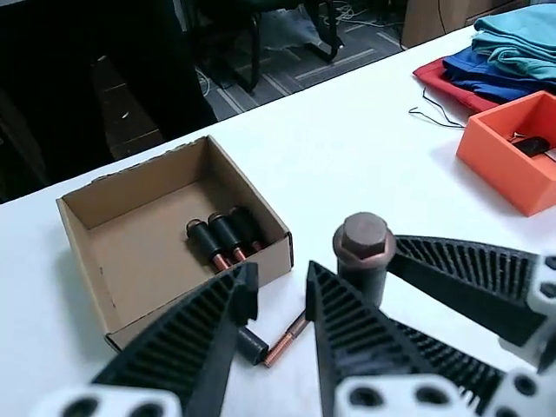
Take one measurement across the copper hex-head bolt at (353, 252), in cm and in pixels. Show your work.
Actual size ≈ 1.9 cm
Edges: (333, 247), (387, 263)
Size in pixels = √((387 - 333)² + (263 - 247)²) = 56 px
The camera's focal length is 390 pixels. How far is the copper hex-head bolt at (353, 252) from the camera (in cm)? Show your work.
Depth = focal length · actual size / size in pixels = 390 · 1.9 / 56 = 13.2 cm
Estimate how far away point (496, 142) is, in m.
0.37
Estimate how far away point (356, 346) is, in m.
0.09
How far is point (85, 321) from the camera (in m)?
0.33
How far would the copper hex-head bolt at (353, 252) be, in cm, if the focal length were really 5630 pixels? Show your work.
Depth = focal length · actual size / size in pixels = 5630 · 1.9 / 56 = 191.0 cm
